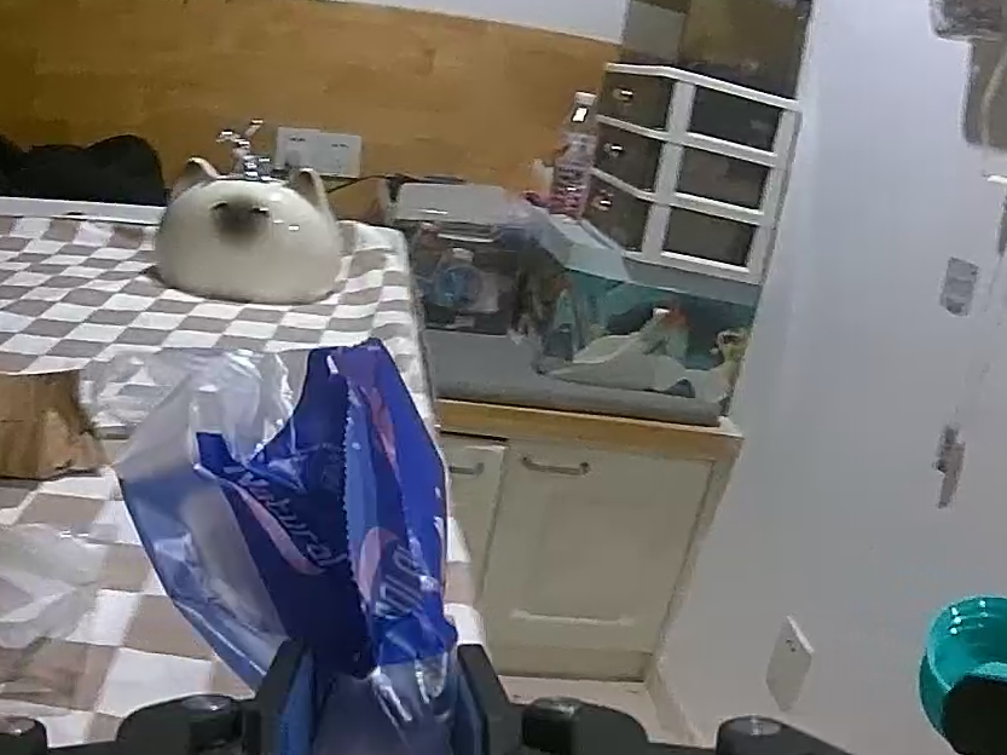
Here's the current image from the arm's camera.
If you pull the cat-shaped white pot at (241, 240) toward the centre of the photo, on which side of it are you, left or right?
Right.
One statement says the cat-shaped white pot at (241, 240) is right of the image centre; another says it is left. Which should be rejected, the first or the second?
The first.
